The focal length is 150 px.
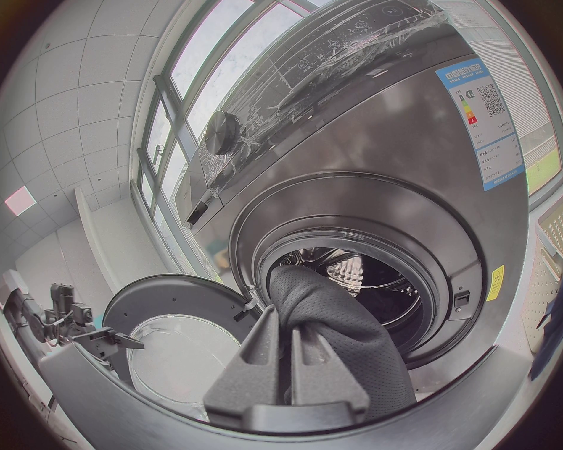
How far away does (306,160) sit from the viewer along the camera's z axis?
15.0 centimetres

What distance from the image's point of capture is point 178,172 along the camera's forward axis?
1672 mm

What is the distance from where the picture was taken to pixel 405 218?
127 millimetres

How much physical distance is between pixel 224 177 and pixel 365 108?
0.637 ft

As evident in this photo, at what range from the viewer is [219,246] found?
0.324 meters

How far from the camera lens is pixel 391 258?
5.74 inches

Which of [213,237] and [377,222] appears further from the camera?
[213,237]

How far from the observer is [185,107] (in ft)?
3.923

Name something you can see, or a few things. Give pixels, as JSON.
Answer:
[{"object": "garment", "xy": [347, 335]}]

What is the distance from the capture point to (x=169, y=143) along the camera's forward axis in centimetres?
152.2

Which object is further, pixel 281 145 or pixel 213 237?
pixel 213 237

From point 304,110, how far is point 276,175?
0.077 metres

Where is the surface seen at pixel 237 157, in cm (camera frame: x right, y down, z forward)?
(-5.7, -8.8, 18.5)

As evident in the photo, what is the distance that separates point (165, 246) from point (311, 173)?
3966mm

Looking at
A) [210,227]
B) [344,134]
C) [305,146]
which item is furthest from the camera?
[210,227]

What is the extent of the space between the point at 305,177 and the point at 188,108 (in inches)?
72.56

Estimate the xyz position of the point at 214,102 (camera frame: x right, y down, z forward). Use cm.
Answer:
(-59.1, -107.3, 105.3)

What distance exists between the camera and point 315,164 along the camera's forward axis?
5.81 inches
